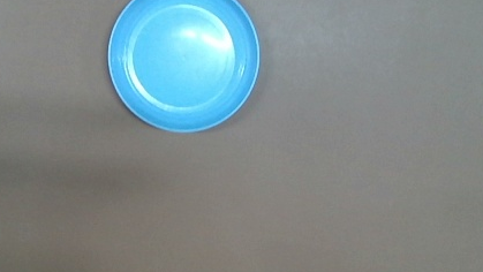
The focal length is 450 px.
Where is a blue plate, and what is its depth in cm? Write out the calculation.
Position in the image: (183, 46)
Opposite edges: (108, 55), (258, 55)
Size in the image = 258 − 108 = 150 px
Physical size ≈ 19.8 cm
Distance = focal length × physical size / size in the image = 450 × 19.8 / 150 = 59.4 cm
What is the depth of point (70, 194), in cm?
63.9
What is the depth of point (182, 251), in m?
0.650
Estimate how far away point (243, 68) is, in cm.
59.9
